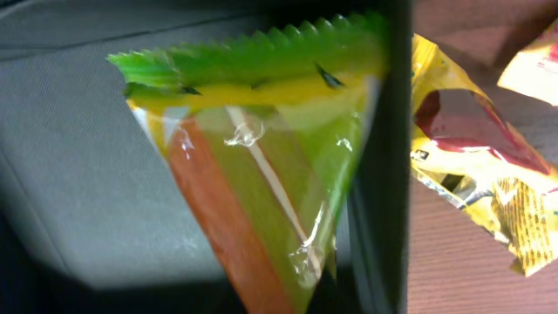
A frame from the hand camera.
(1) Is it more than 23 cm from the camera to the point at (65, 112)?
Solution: Nope.
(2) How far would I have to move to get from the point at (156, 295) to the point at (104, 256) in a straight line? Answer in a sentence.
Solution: The straight-line distance between the point at (156, 295) and the point at (104, 256) is 4.1 cm.
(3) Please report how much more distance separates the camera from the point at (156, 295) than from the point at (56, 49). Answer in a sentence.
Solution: Depth-wise, the point at (156, 295) exceeds the point at (56, 49) by 5.4 cm.
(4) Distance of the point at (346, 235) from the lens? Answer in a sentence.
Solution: From the viewpoint of this photo, the point at (346, 235) is 15.7 cm away.
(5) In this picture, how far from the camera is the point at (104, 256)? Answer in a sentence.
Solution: Seen from the camera, the point at (104, 256) lies at a depth of 17.0 cm.
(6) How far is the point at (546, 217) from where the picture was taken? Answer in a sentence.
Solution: Measured from the camera, the point at (546, 217) is 11.3 cm away.
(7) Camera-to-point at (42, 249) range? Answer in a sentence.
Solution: Measured from the camera, the point at (42, 249) is 16.9 cm away.
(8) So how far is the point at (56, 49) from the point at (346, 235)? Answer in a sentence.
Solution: A straight line from the point at (56, 49) to the point at (346, 235) would be 16.9 cm long.
